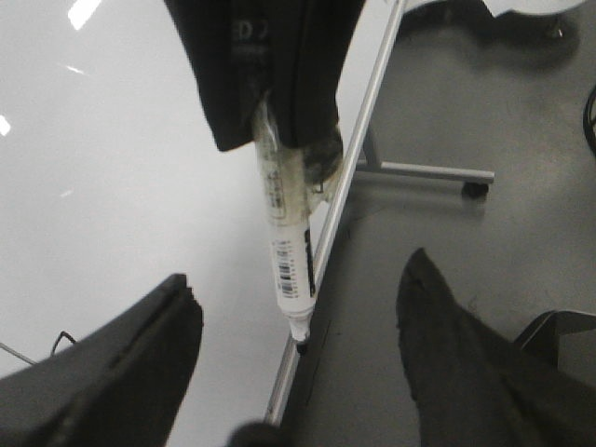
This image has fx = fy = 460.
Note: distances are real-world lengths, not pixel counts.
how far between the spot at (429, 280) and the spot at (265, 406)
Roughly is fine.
Around 33 cm, point to point.
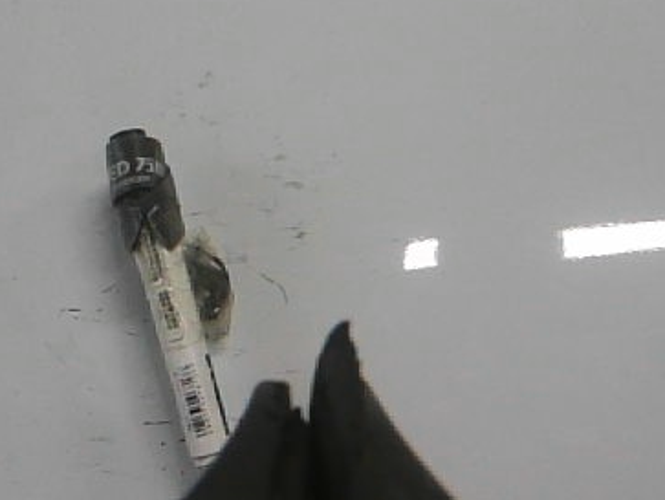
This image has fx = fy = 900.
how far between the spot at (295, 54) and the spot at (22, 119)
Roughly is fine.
Around 11 cm, point to point.
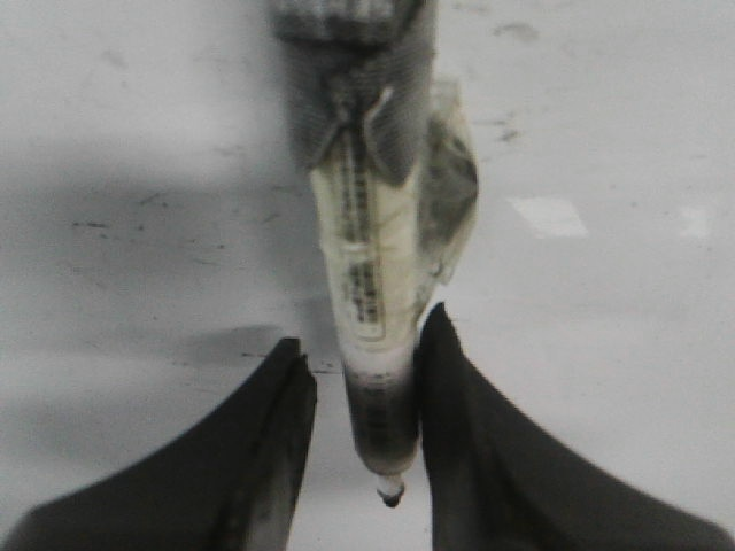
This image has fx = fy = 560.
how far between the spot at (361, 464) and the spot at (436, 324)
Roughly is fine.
Around 9 cm, point to point.
